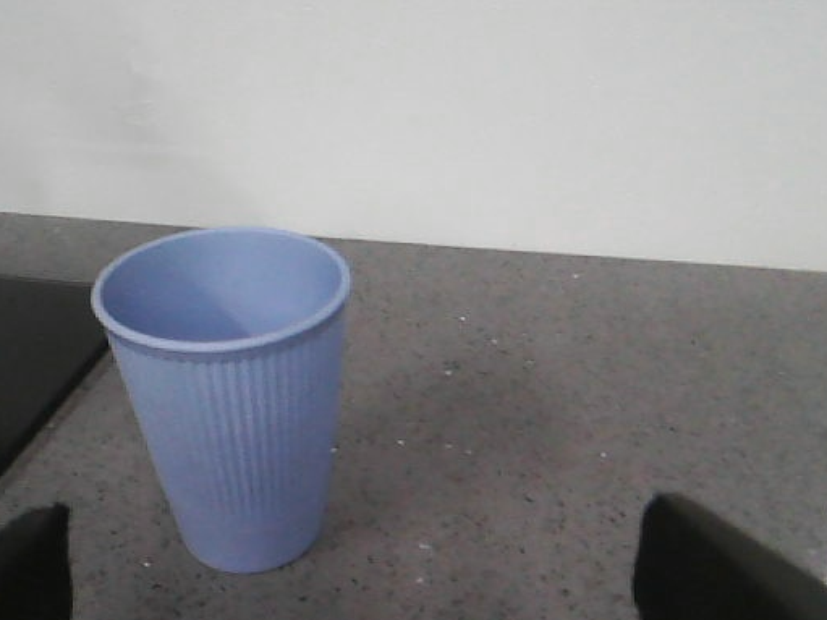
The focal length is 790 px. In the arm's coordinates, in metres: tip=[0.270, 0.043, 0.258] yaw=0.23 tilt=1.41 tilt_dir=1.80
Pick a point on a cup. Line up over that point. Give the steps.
Cup: at (222, 319)
Spot straight below the gripper: below the image
Offset right in the image ≈ -0.052 m
Offset up in the image ≈ 0.174 m
Image right, in the arm's axes = (cos(yaw), sin(yaw)) = (cos(0.23), sin(0.23)) = (0.974, 0.228)
Image up, in the arm's axes = (-sin(yaw), cos(yaw)) = (-0.228, 0.974)
Move = offset right × image right + offset up × image up = -0.052 × (0.974, 0.228) + 0.174 × (-0.228, 0.974) = (-0.090, 0.158) m
Goal = tip + move = (0.270, 0.043) + (-0.090, 0.158) = (0.180, 0.201) m
Length of the move = √((-0.090)² + 0.158²) = 0.182 m
Lined up already (within 0.02 m)? 0.182 ≥ 0.02, so no
